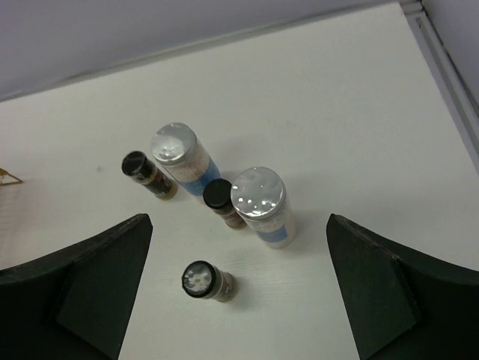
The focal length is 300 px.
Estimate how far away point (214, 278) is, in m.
0.326
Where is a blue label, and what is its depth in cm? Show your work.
Position in the image: (195, 187)
Opposite edges: (187, 190), (217, 168)
Apparent span = √((217 − 187)² + (190 − 168)²) = 37 px
True span ≈ 5.4 cm
Depth = focal length × true span ÷ apparent span = 300 × 5.4 ÷ 37 = 43.8 cm
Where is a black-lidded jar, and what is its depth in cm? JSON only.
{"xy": [137, 166], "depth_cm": 41.5}
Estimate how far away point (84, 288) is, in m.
0.089
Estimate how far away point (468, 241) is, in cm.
36.7
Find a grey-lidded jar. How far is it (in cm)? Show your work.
Position in the image: (258, 190)
Opposite edges: (245, 221), (286, 194)
Apparent span = √((286 − 245)² + (221 − 194)²) = 49 px
True span ≈ 5.1 cm
Depth = focal length × true span ÷ apparent span = 300 × 5.1 ÷ 49 = 31.2 cm
